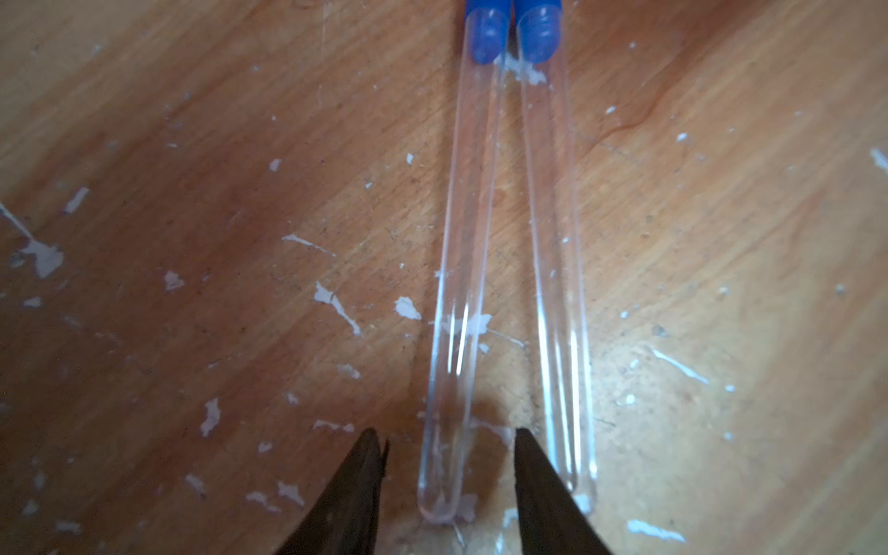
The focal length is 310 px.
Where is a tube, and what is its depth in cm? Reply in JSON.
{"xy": [476, 77], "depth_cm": 11.2}
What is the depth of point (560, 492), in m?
0.070
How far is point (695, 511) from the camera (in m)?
0.103
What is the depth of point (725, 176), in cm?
11.2
